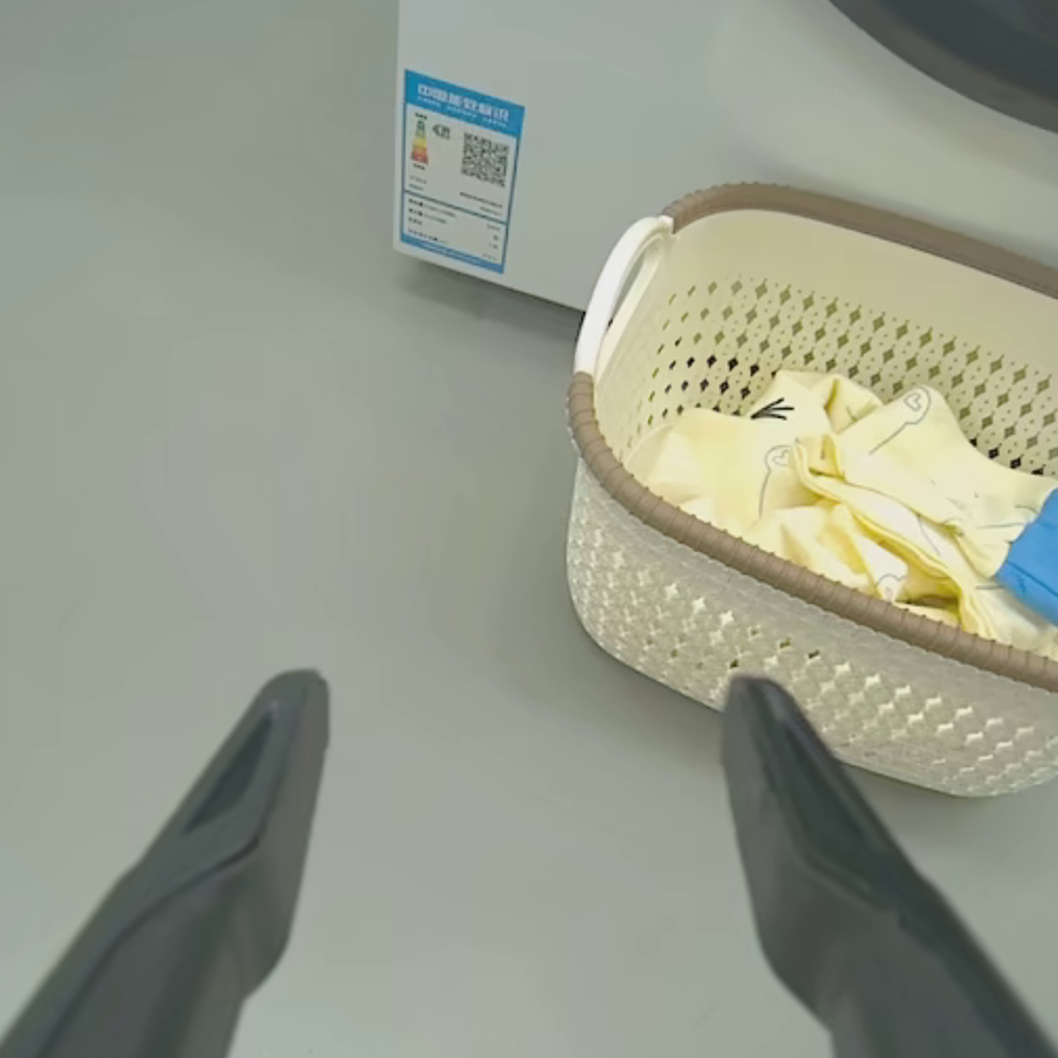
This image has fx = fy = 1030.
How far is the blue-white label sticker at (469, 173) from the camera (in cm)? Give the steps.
Physical size ≈ 6.5 cm
Opposite edges: (401, 165), (515, 179)
Size in the image = sqrt((515 - 401)^2 + (179 - 165)^2) = 115 px
Depth = focal length * physical size / size in the image = 1030 * 6.5 / 115 = 58.2 cm
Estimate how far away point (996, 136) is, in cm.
44.8
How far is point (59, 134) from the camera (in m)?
0.678
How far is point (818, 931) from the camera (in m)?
0.081
